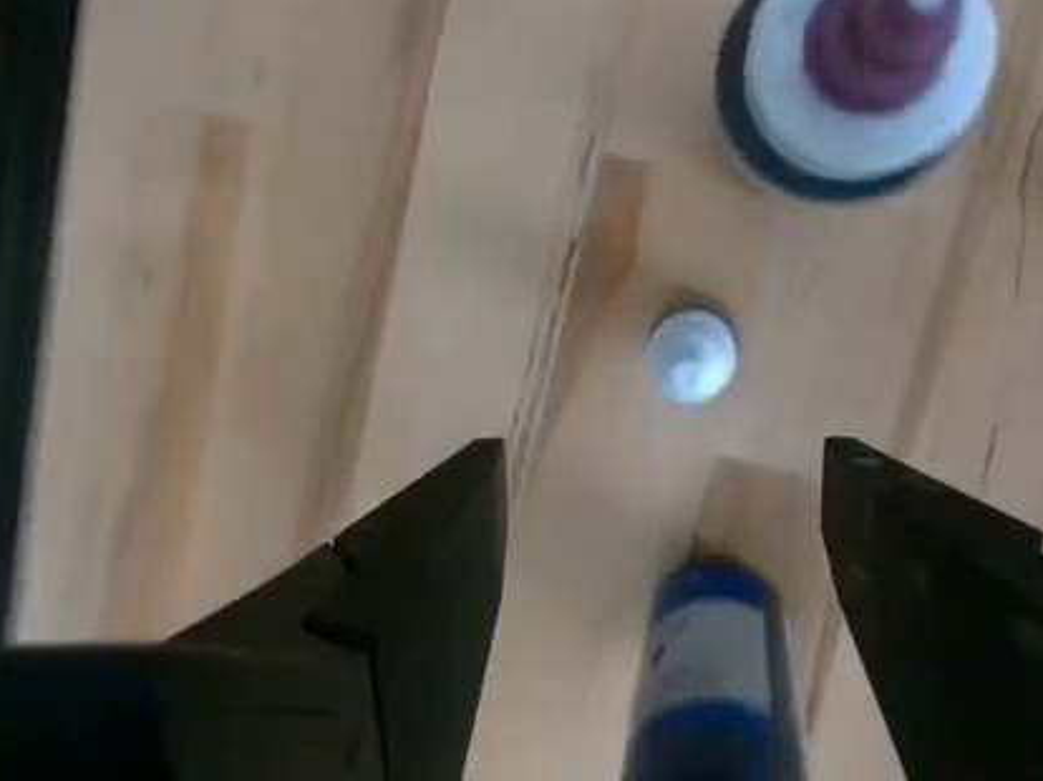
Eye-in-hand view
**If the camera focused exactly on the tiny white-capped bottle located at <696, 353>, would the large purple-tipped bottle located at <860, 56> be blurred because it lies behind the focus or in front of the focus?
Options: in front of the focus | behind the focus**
in front of the focus

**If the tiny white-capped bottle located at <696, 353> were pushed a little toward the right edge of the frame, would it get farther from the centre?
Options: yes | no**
yes

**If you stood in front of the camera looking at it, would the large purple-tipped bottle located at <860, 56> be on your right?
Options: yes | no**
no

